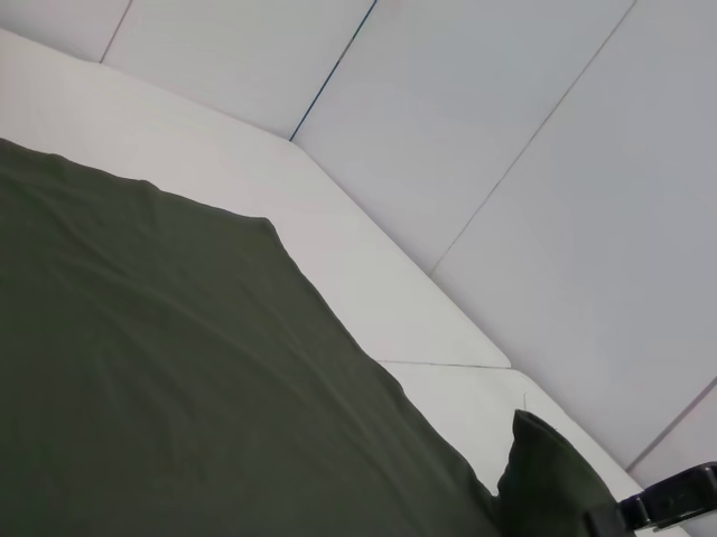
> Does the spot at (422, 437) fall at a range of less than 100 centimetres from the camera?
yep
> Calculate the distance from the spot at (348, 95) to the spot at (527, 260). Measure in cm. Use a full sentence.
The estimated distance from the spot at (527, 260) to the spot at (348, 95) is 42.0 centimetres.
> Farther one, the spot at (300, 166) or the spot at (527, 260)? Use a full sentence.
Comparing the spot at (527, 260) and the spot at (300, 166), the more distant object is the spot at (300, 166).
> Need the farther of the spot at (263, 247) and the spot at (348, 95) from the camera. Use a full sentence.
Given the spot at (263, 247) and the spot at (348, 95), the farther one from the lens is the spot at (348, 95).
> please estimate depth for the spot at (683, 410)
Measure in cm. Use a full sentence.
The camera is separated from the spot at (683, 410) by 77.1 centimetres.
